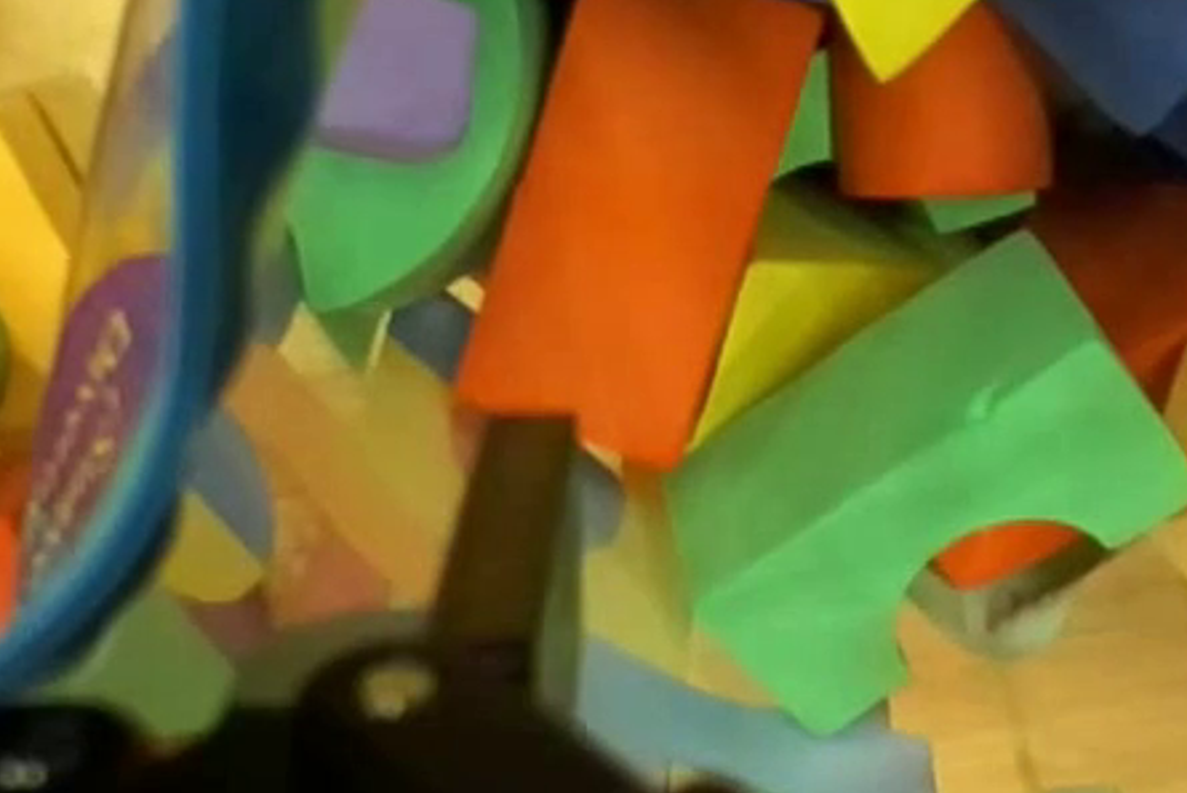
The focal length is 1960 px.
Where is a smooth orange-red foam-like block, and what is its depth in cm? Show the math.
Pixel: (681, 62)
Edge pixels: (524, 171), (750, 244)
Span in the image = sqrt((750 - 524)^2 + (244 - 171)^2) = 237 px
Actual span: about 3.6 cm
Distance = focal length * actual span / span in the image = 1960 * 3.6 / 237 = 29.8 cm
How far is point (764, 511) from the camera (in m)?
0.299
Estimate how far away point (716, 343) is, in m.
0.297
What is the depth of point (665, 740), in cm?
29.9
